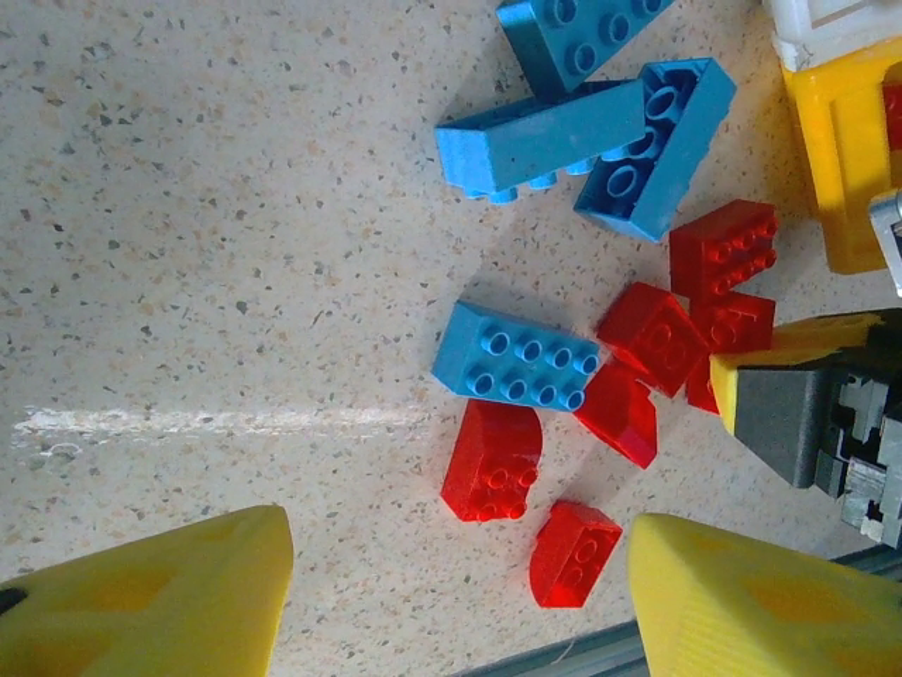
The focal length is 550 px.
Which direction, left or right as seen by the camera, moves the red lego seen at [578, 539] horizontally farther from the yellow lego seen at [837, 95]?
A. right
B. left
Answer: B. left
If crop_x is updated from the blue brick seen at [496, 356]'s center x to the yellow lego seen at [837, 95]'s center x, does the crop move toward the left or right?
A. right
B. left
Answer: A. right
